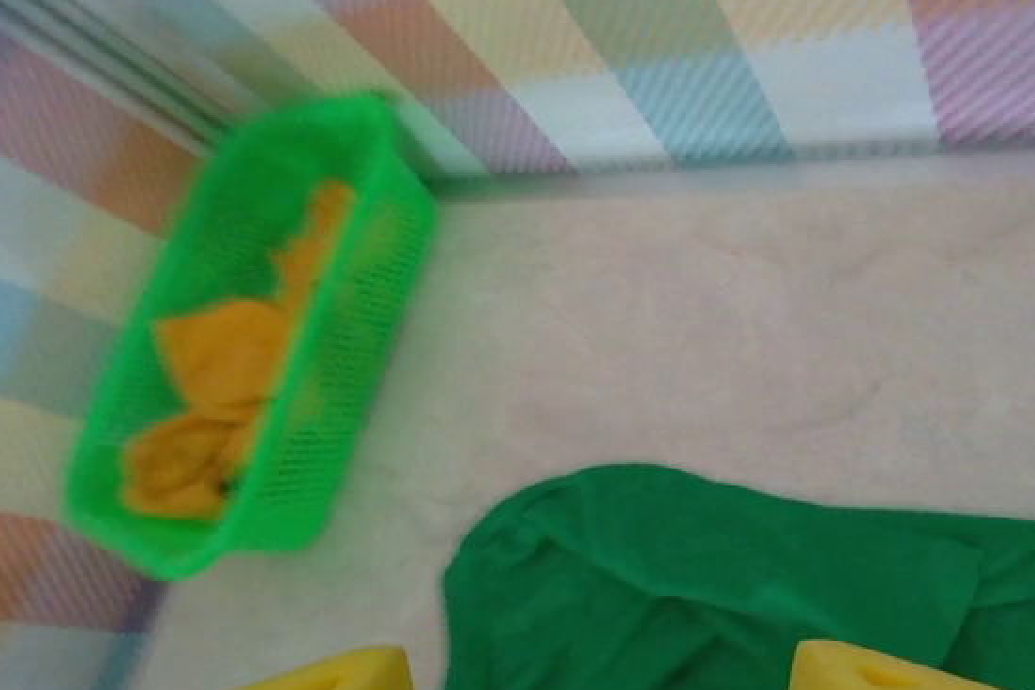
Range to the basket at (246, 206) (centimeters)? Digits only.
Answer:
68.2
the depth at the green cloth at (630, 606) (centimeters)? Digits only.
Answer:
39.8
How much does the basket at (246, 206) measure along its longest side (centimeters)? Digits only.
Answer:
37.1
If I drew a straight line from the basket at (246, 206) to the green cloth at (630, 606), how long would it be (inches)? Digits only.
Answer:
20.9
